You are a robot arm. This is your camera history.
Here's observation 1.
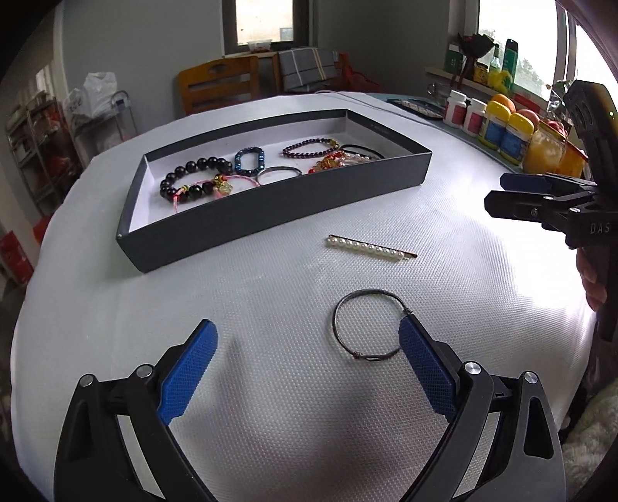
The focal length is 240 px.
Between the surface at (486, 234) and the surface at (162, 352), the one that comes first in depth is the surface at (162, 352).
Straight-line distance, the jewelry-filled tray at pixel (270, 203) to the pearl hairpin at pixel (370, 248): 0.08 m.
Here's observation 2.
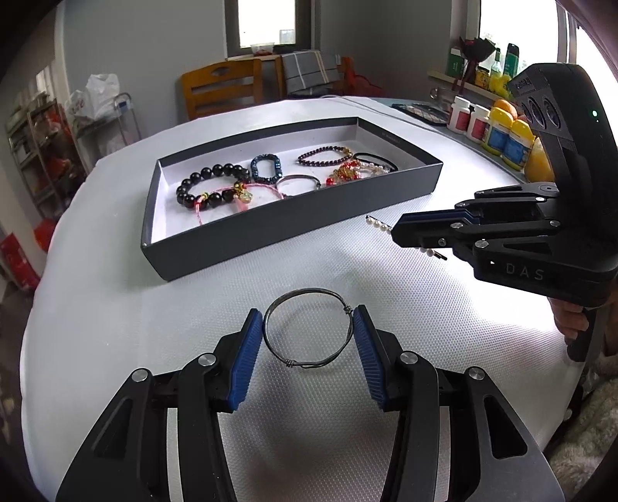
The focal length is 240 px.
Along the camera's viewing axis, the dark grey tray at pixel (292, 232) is 0.19 m out.
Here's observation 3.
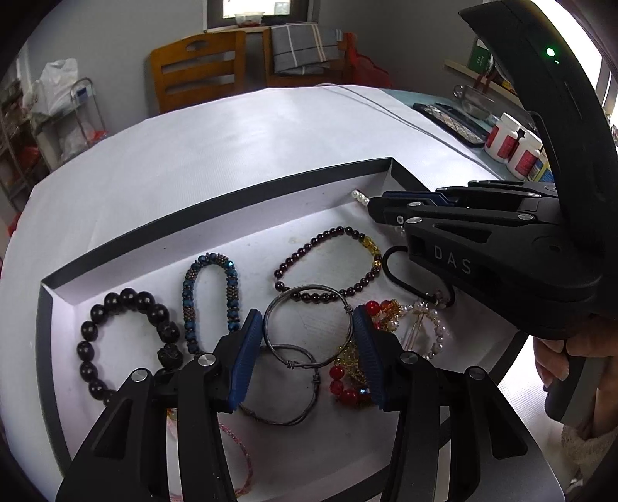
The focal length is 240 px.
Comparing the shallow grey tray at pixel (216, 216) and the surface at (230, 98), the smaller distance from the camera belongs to the shallow grey tray at pixel (216, 216).
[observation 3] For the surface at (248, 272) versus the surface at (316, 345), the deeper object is the surface at (248, 272).
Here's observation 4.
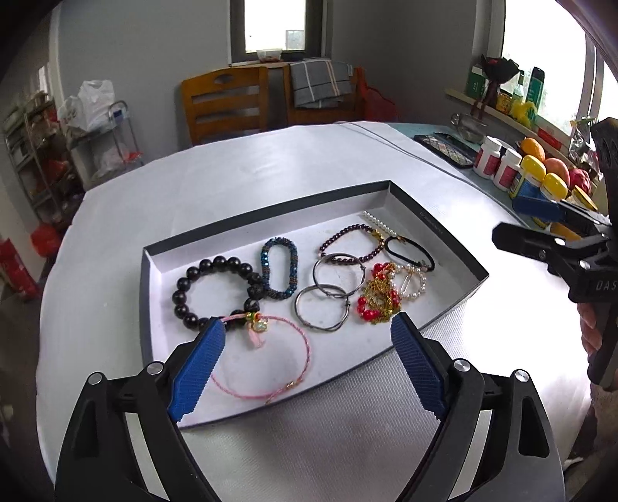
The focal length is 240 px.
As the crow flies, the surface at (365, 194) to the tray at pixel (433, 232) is 0.09 m.
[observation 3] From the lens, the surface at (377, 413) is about 0.10 m away.
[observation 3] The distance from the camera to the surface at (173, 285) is 0.14 m.
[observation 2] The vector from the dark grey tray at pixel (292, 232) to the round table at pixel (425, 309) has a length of 0.12 m.
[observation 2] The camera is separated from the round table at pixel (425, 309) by 0.15 m.
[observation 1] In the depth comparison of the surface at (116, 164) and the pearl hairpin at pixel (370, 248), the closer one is the pearl hairpin at pixel (370, 248).
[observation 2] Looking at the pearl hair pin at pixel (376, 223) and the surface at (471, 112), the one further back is the surface at (471, 112).
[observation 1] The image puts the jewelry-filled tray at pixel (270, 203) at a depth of 0.17 m.
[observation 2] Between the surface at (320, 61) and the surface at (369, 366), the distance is 1.35 m.
